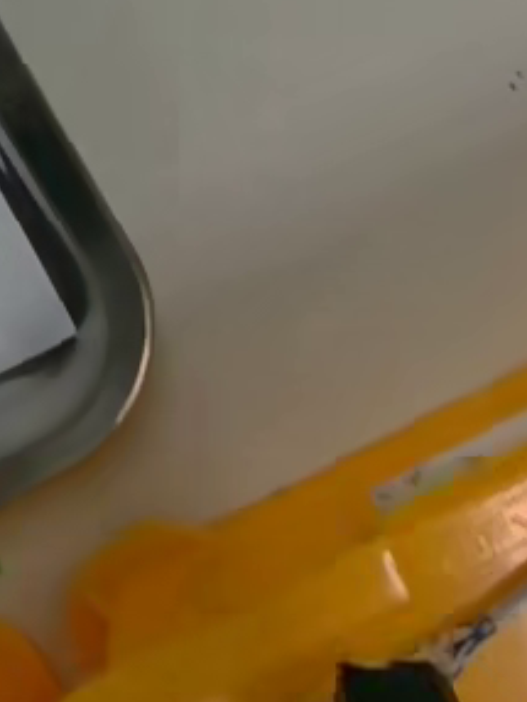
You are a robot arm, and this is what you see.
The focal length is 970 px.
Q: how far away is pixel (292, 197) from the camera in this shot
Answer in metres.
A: 0.251
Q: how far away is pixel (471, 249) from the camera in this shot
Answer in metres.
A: 0.264
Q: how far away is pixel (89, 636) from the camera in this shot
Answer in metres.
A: 0.274
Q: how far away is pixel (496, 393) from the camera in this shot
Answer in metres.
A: 0.272
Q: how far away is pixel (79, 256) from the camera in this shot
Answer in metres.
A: 0.222
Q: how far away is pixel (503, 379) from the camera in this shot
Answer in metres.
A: 0.277
